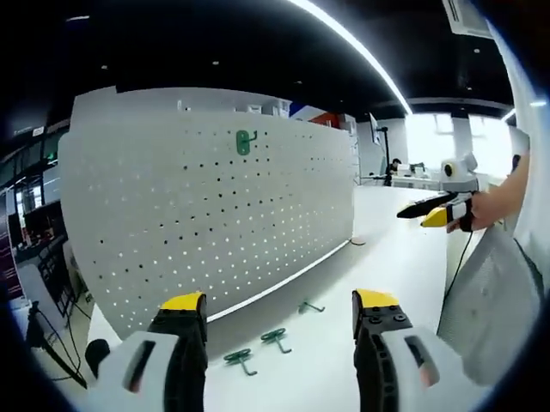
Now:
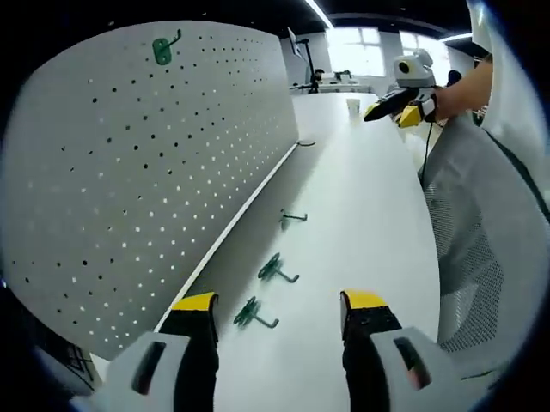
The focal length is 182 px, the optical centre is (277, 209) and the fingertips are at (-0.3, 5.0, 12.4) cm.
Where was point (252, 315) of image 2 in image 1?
[240, 361]
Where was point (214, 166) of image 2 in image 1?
[264, 246]
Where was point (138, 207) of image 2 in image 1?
[195, 254]
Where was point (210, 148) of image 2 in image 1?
[265, 231]
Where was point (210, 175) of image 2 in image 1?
[259, 252]
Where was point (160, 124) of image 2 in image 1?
[230, 203]
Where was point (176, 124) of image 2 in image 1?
[243, 206]
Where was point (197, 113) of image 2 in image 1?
[261, 201]
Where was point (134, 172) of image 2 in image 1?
[201, 230]
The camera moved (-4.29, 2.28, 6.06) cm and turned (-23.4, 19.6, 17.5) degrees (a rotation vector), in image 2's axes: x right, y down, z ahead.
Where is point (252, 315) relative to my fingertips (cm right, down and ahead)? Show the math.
In image 1: (240, 361)
Lens distortion: too large to triangulate
Depth ≈ 19.5 cm
Right of the camera ≈ -3.1 cm
Down from the camera ≈ 13.1 cm
Offset = (right, down, depth) − fingertips = (-3.1, 13.1, 19.5) − (-0.3, 5.0, 12.4) = (-2.8, 8.1, 7.1) cm
Between the fingers? no
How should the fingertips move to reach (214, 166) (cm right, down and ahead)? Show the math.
In image 1: (264, 246)
Lens distortion: too large to triangulate
Depth ≈ 26.7 cm
Right of the camera ≈ -9.9 cm
Down from the camera ≈ -6.8 cm
Offset = (right, down, depth) − fingertips = (-9.9, -6.8, 26.7) − (-0.3, 5.0, 12.4) = (-9.6, -11.8, 14.3) cm
Between the fingers? no
